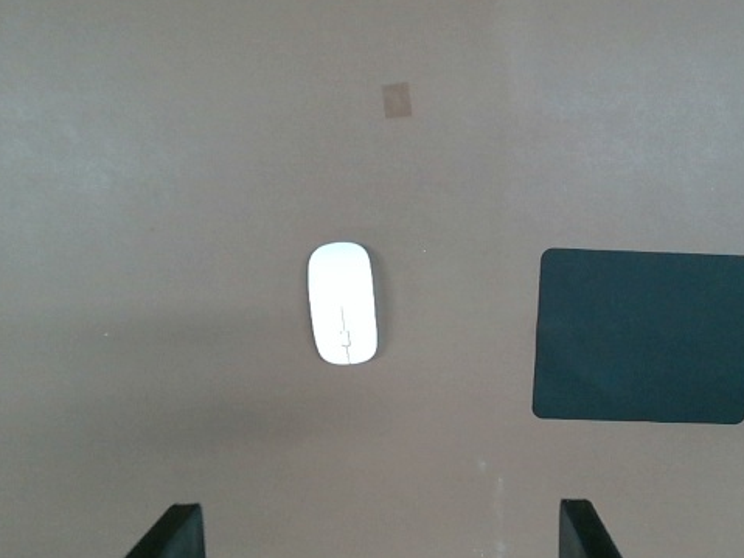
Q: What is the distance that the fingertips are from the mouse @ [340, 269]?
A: 0.399 m
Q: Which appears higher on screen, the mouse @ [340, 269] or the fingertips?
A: the mouse @ [340, 269]
